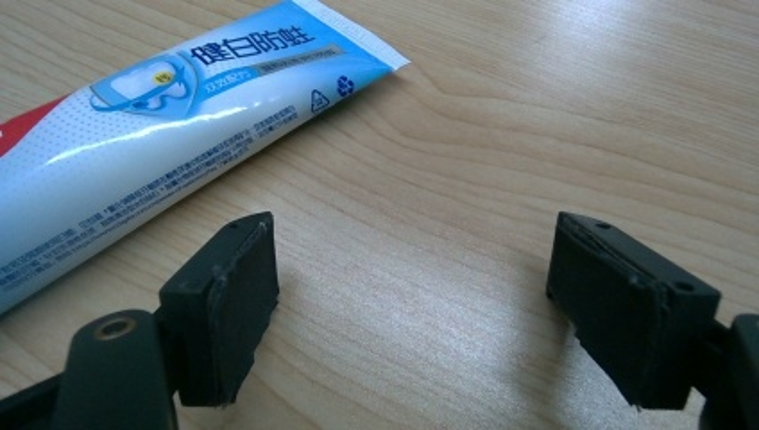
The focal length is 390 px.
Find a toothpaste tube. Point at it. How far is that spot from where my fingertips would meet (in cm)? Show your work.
Where the fingertips would meet: pixel (409, 237), depth ≈ 11.2 cm
Toothpaste tube: pixel (111, 151), depth ≈ 9.7 cm
Forward = object depth − fingertip depth = 9.7 − 11.2 = -1.5 cm
Right of the fingertips ≈ -7.6 cm
Down from the fingertips ≈ -2.2 cm
Total distance = √(forward² + right² + down²) = √((-1.5)² + (-7.6)² + (-2.2)²) = 8.1 cm
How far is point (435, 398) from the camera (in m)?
0.093
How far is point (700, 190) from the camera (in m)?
0.121
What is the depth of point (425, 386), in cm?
9.5
